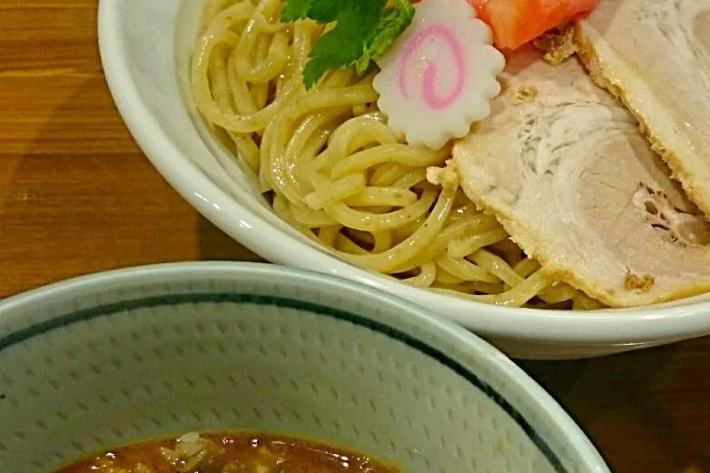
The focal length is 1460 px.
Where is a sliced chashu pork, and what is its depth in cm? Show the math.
Pixel: (587, 191)
Edges: (494, 104), (702, 290)
Apparent span = sqrt((702 - 494)^2 + (290 - 104)^2) = 279 px
Actual span: about 7.5 cm
Distance from the camera = focal length * actual span / apparent span = 1460 * 7.5 / 279 = 39.2 cm
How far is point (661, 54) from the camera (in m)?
0.404
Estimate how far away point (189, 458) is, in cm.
35.2
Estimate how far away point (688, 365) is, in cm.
41.1
